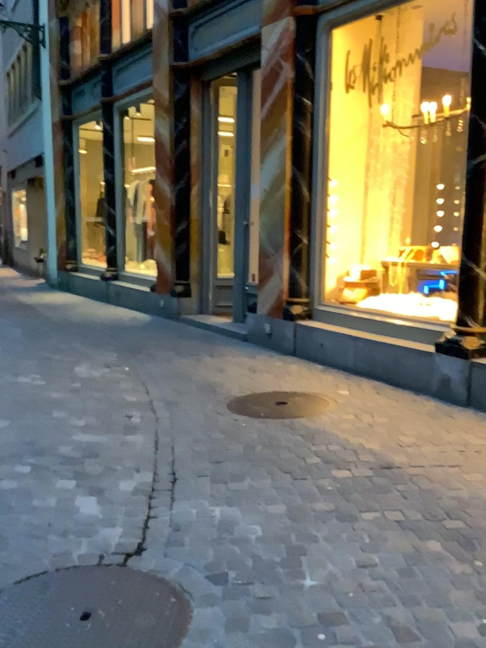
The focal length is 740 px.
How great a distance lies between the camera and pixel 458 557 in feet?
9.30

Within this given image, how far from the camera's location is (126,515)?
3.25 metres

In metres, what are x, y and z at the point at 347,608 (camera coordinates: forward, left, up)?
(2.48, -0.35, -0.96)

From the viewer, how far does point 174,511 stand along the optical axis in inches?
130

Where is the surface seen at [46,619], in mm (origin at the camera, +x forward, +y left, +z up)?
(2428, 653, -982)

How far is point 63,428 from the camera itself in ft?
14.4

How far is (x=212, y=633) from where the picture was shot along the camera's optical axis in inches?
92.9

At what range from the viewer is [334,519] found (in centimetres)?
320

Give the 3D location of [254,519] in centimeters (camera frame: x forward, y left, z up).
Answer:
(321, -5, -85)

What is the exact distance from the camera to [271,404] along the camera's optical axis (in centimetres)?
491

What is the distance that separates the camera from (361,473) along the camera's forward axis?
12.2 feet

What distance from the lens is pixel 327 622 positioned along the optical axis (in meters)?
2.40
